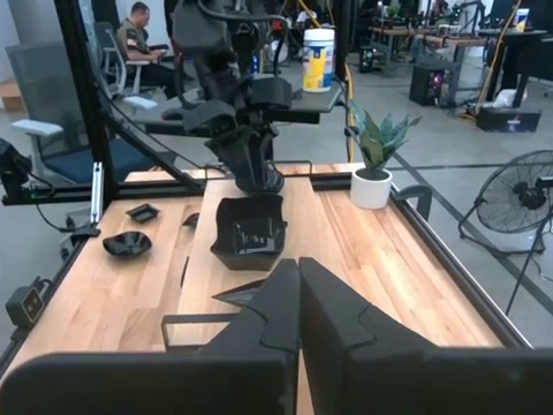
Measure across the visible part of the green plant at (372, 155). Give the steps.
Actual size ≈ 14.1 cm
Opposite edges: (367, 179), (381, 122)
Apparent size = sqrt((381 - 367)^2 + (179 - 122)^2) = 59 px
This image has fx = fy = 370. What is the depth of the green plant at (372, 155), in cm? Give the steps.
Distance = focal length * actual size / apparent size = 370 * 14.1 / 59 = 88.4 cm
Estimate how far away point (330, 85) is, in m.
1.419
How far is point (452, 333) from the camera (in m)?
0.567
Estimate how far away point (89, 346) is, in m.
0.558
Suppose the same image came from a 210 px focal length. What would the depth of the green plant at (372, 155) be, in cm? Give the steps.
Distance = focal length * actual size / apparent size = 210 * 14.1 / 59 = 50.2 cm
